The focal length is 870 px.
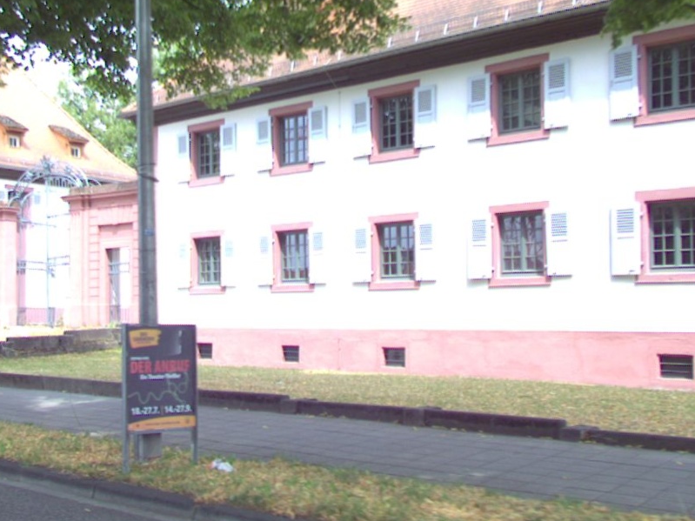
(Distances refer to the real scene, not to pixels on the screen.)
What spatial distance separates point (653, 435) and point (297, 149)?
15.4 m

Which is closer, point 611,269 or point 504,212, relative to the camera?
point 611,269

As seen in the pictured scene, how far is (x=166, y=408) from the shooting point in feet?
35.3

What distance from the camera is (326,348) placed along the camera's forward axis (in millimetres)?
21412

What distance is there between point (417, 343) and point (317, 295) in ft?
10.2

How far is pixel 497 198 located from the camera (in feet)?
62.8

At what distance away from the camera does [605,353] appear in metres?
17.7

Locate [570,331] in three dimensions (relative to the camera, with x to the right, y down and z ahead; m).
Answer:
(4.46, 1.42, 18.11)

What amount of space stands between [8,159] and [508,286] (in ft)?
77.0

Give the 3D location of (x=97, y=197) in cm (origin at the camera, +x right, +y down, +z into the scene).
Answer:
(-800, -195, 2714)

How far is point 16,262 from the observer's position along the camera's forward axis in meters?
30.3

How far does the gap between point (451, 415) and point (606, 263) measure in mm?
9295

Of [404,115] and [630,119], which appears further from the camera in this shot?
[404,115]

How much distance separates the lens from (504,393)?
12.8 m

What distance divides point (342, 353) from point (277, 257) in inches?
121

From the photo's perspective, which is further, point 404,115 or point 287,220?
point 404,115

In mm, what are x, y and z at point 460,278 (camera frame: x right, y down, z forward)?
(2450, 400, 19560)

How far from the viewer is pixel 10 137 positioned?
35536 millimetres

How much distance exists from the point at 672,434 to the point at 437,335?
1149 centimetres

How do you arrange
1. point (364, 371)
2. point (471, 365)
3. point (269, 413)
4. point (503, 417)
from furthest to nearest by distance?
point (471, 365), point (364, 371), point (269, 413), point (503, 417)

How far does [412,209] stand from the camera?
20.3 metres

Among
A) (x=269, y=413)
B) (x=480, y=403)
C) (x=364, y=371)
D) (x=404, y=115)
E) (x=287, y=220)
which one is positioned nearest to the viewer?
(x=269, y=413)

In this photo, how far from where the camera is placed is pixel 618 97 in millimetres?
17787
